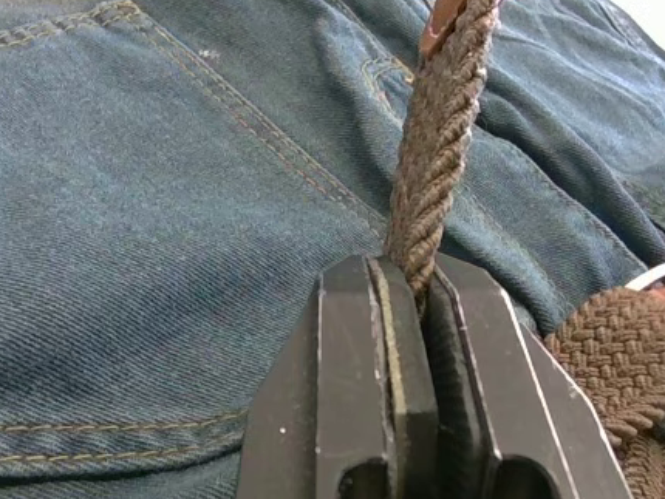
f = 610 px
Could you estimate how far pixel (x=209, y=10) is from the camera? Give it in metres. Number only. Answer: 0.234
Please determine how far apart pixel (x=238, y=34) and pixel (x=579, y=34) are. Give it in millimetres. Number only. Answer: 214
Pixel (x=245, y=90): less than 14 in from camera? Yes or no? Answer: yes
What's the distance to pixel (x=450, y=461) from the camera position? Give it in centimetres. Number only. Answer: 6.2
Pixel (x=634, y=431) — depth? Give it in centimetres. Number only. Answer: 10.9
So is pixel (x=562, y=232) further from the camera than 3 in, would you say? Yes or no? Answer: yes
